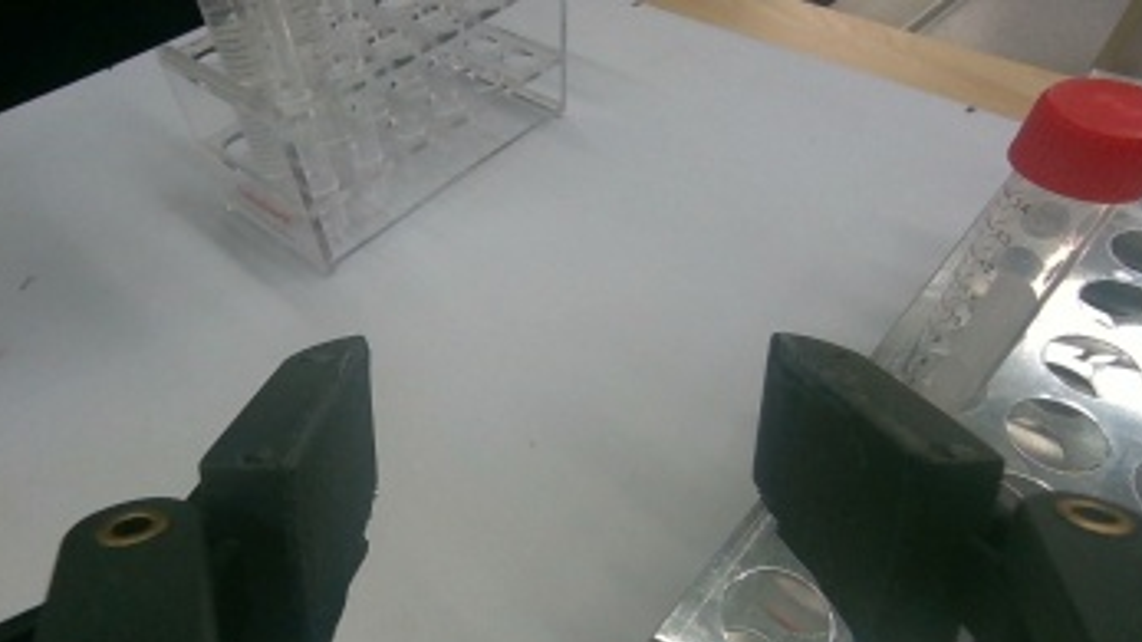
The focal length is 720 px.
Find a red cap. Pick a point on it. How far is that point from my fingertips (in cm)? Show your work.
Where the fingertips would meet: pixel (572, 436), depth: about 11.2 cm
Red cap: pixel (1104, 130), depth: about 10.7 cm
Ahead = object depth - fingertip depth = 10.7 - 11.2 = -0.5 cm
Right of the fingertips: about 8.0 cm
Down from the fingertips: about -4.6 cm
Straight-line distance = sqrt(ahead^2 + right^2 + down^2) = sqrt((-0.5)^2 + 8.0^2 + (-4.6)^2) = 9.2 cm
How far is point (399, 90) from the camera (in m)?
0.283
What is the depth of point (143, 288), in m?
0.299
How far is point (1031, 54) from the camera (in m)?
1.682
